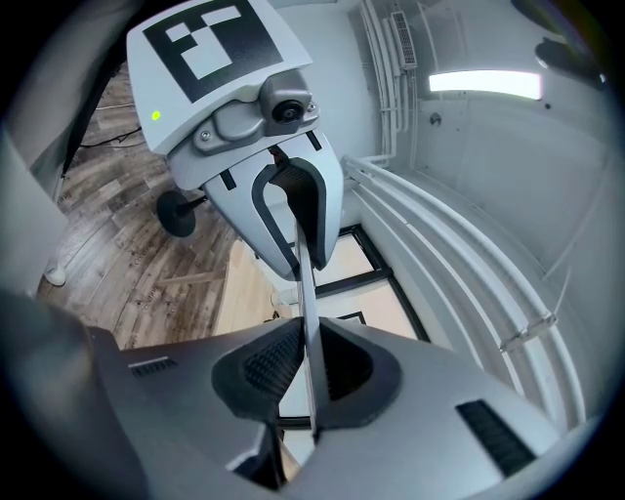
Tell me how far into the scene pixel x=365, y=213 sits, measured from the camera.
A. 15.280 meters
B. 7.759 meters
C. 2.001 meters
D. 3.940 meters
C
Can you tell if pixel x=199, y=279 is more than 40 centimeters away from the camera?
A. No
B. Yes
B
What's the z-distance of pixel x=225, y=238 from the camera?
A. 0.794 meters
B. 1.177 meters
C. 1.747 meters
C
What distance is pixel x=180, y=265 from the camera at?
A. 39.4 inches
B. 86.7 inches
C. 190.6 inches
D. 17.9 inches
A
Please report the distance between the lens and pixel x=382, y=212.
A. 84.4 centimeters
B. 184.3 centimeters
B
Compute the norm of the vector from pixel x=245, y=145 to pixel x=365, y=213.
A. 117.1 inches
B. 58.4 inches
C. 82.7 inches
C
